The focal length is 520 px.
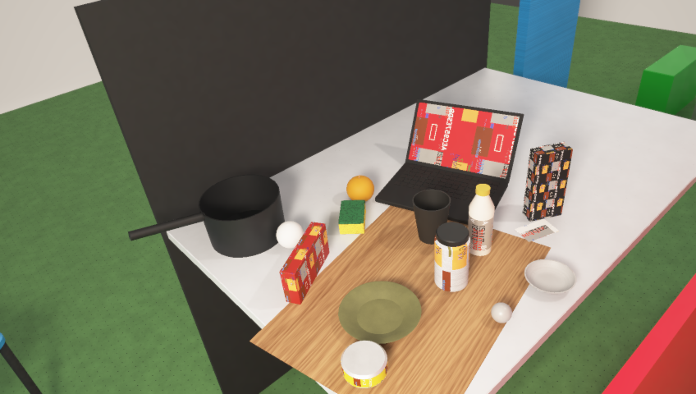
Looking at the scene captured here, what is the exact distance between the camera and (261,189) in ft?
4.481

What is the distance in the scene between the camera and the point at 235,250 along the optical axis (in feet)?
4.082

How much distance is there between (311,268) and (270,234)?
17.1 cm

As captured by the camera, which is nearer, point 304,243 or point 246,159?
point 304,243

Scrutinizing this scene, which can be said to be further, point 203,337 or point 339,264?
point 203,337

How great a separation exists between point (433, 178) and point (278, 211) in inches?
17.83

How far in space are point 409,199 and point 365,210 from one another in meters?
0.123

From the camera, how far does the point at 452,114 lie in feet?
4.769

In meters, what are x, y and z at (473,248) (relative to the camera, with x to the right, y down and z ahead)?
(0.287, 0.117, 1.176)

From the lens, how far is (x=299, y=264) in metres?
1.080

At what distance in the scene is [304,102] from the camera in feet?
5.022

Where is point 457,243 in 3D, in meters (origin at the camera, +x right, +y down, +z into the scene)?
(0.216, 0.092, 1.018)

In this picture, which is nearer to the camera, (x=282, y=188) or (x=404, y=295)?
(x=404, y=295)

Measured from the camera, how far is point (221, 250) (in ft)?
4.145

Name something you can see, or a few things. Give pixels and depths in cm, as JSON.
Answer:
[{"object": "ball", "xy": [289, 234], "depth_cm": 122.6}, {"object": "bottle", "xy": [481, 221], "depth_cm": 112.5}, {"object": "laptop", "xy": [455, 156], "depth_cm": 145.3}, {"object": "plate", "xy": [379, 312], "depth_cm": 106.5}]

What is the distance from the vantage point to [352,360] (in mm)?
935

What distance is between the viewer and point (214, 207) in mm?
1343
